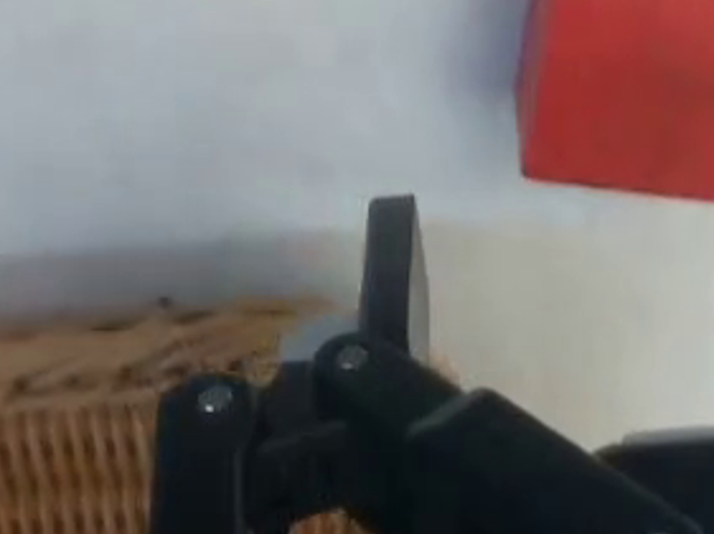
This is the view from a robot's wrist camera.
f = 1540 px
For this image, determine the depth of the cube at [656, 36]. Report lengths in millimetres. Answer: 309 millimetres
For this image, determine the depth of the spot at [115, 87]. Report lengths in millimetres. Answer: 374 millimetres
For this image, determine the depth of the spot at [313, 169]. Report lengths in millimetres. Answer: 382 millimetres
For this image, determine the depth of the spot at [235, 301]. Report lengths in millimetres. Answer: 400 millimetres
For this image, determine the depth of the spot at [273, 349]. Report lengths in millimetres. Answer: 334 millimetres
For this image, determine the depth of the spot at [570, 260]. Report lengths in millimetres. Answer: 391 millimetres
